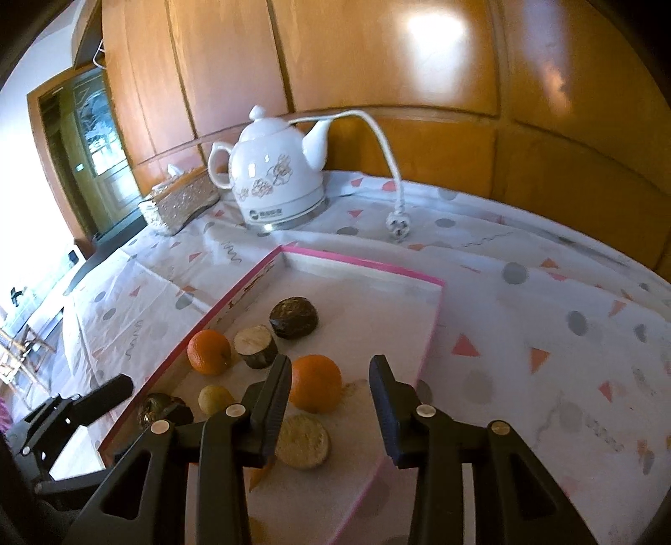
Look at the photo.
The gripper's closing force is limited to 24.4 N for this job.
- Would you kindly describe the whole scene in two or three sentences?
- A black two-fingered gripper reaches over a white tray with a pink rim, which holds orange fruits and several rounded brown and pale pieces. The tray rests on a white tablecloth patterned with grey dots and reddish triangles, with a white floral kettle and a tissue box behind it. Curved, glossy wooden panels line the background.
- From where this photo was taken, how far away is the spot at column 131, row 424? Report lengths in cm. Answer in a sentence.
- Measured from the camera, the spot at column 131, row 424 is 15.5 cm away.
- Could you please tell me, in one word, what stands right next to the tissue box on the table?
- Kettle
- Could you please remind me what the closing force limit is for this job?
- The closing force limit is 24.4 N.
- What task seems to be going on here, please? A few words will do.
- Picking items from a tray
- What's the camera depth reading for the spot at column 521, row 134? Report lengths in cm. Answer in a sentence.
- The scene depth at the spot at column 521, row 134 is 24.2 cm.
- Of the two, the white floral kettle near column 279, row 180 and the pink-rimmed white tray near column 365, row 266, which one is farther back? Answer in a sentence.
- Comparing the pink-rimmed white tray near column 365, row 266 and the white floral kettle near column 279, row 180, the more distant object is the white floral kettle.
